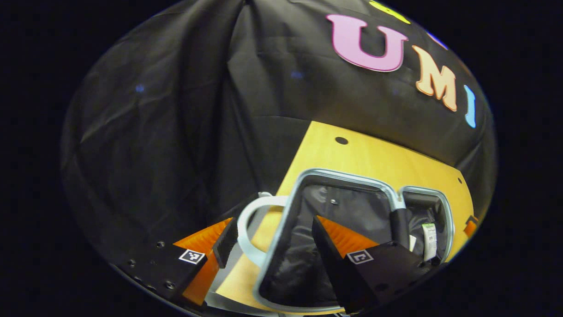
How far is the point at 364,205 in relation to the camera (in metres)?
0.245

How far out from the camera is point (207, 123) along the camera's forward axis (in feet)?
1.471

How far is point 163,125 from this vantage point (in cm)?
27.5

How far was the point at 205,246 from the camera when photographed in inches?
2.71

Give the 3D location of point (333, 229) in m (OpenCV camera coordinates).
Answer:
(0.041, 0.063, 0.098)

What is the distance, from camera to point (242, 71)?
0.483m

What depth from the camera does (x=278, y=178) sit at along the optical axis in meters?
0.871

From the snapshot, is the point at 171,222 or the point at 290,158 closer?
the point at 171,222

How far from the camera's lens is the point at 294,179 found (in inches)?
14.14

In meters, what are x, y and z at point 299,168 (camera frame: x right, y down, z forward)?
(0.049, 0.031, 0.392)

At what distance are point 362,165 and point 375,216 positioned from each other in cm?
23.4

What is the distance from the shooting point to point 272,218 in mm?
256

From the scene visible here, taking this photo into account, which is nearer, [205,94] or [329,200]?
[329,200]

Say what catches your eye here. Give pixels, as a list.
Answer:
- white tube (428,241)
- white handle (242,228)

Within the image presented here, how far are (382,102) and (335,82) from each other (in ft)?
0.709

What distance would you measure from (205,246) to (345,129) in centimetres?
66.9

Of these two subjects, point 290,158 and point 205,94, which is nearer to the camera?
point 205,94

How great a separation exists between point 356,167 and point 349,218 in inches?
9.08
